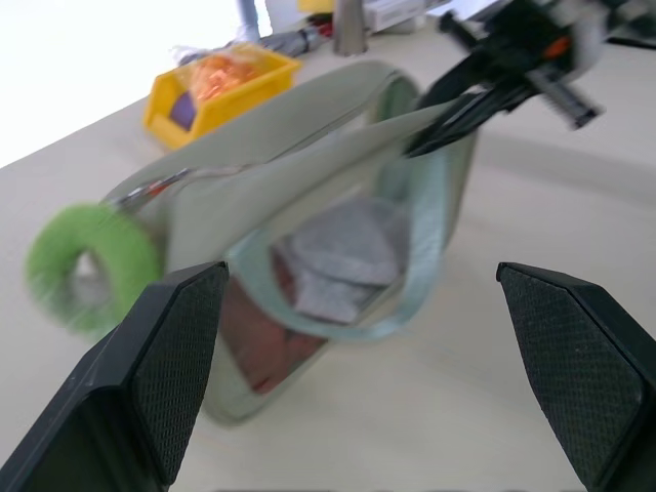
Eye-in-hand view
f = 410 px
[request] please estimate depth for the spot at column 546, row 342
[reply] I'd say 8.2 centimetres.
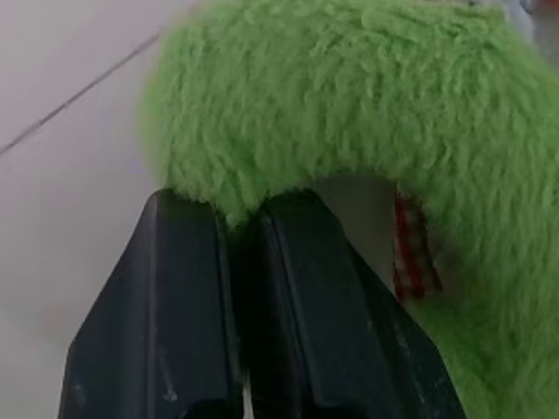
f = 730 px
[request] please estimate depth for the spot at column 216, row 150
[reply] I'd say 8.1 centimetres.
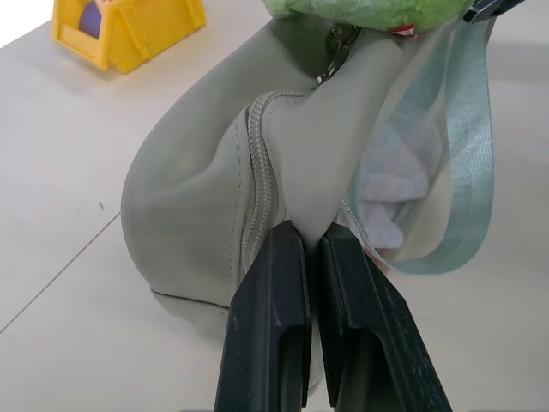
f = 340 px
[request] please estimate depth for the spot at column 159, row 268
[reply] I'd say 13.1 centimetres.
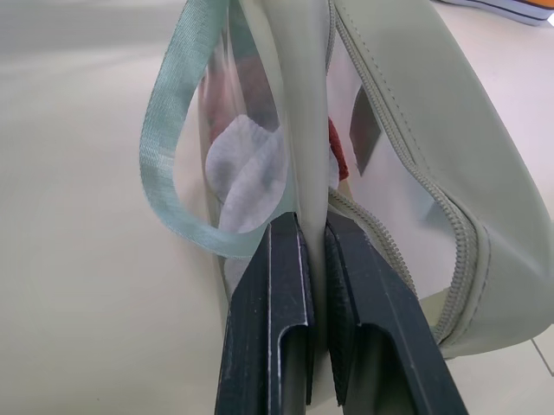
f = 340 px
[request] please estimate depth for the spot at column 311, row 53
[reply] I'd say 8.7 centimetres.
